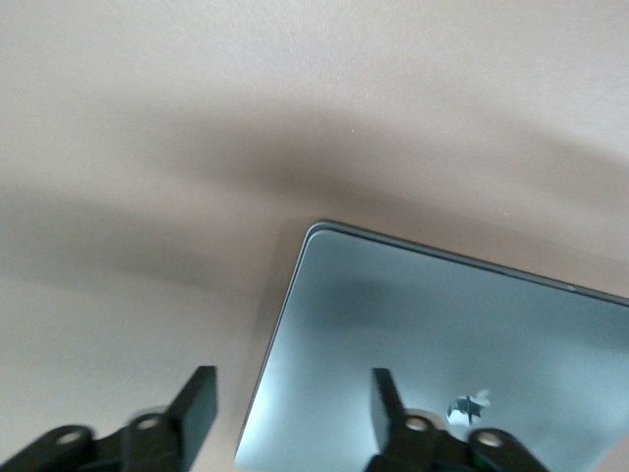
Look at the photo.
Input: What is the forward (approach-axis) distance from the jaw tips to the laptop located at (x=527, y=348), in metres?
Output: Roughly 0.100 m.
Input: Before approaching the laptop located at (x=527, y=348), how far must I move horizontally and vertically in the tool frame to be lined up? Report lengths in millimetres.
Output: Go 157 mm right and 22 mm down.
